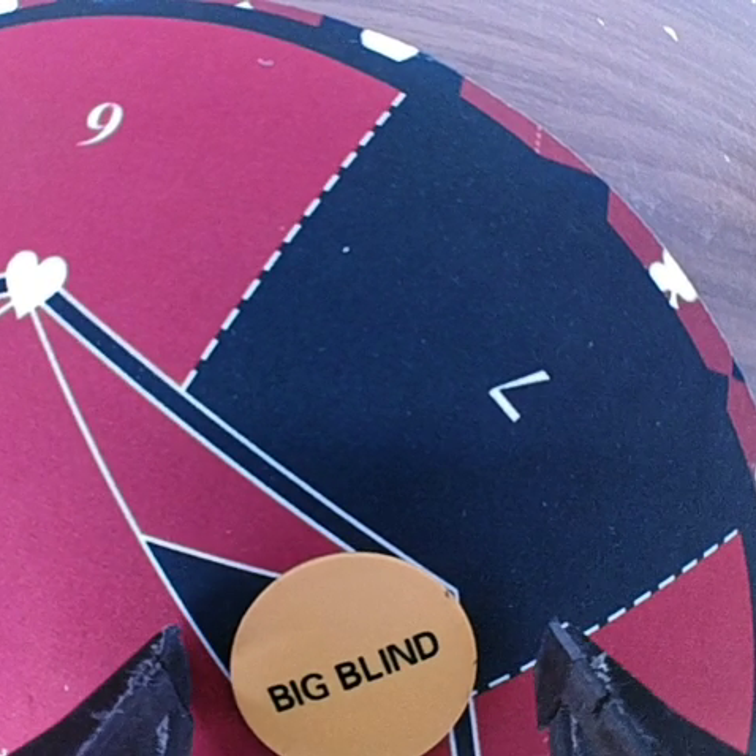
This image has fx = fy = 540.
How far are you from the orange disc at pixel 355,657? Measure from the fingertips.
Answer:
0.3 centimetres
